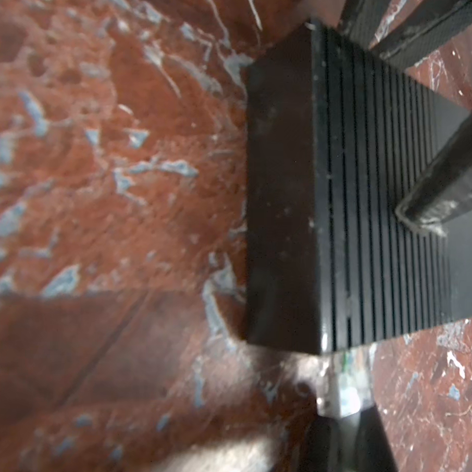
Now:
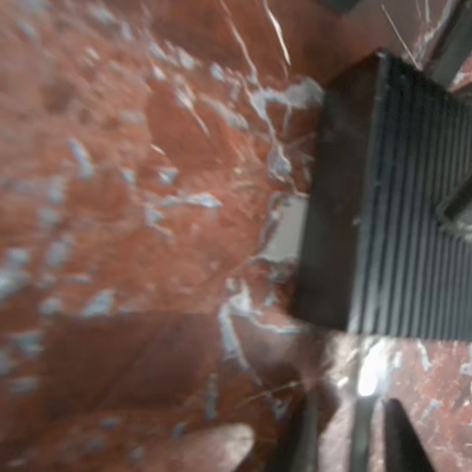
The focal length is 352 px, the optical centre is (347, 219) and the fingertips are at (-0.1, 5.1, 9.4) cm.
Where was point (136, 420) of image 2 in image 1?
[114, 415]
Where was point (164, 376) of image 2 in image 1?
[144, 363]
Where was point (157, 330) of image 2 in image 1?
[133, 310]
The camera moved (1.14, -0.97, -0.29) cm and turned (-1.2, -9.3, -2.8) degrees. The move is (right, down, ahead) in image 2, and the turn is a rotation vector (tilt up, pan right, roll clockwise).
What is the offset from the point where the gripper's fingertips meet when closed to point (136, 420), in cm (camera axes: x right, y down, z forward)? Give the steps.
Match in image 1: (114, 415)
Lens distortion: small
Corrected for the turn = (114, 415) rotated by (1.2, 9.3, 2.8) degrees = (183, 380)
Shift in x = 183 - 136 = 47 px
Pixels from centre = 183 - 347 = -164 px
Depth = (focal length * move right - pixels from centre * move ahead) / shift = (352 * 1.14 - (-164) * (-0.29)) / 47 = (401.28 - 47.56) / 47 = 353.72 / 47 = 7.5 cm
Right of the camera ≈ -4.5 cm
Down from the camera ≈ 4.0 cm
Offset = (right, down, depth) - fingertips = (-4.5, 4.0, 7.5) - (-0.1, 5.1, 9.4) = (-4.4, -1.1, -1.9) cm
Between the fingers? maybe
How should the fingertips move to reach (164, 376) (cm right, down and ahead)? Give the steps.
Match in image 1: (144, 363)
Lens distortion: small
Corrected for the turn = (144, 363) rotated by (1.2, 9.3, 2.8) degrees = (210, 336)
Shift in x = 210 - 164 = 46 px
Pixels from centre = 210 - 347 = -137 px
Depth = (focal length * move right - pixels from centre * move ahead) / shift = (352 * 1.14 - (-137) * (-0.29)) / 46 = (401.28 - 39.73) / 46 = 361.55 / 46 = 7.9 cm
Right of the camera ≈ -4.1 cm
Down from the camera ≈ 3.3 cm
Offset = (right, down, depth) - fingertips = (-4.1, 3.3, 7.9) - (-0.1, 5.1, 9.4) = (-4.0, -1.8, -1.5) cm
Between the fingers? no
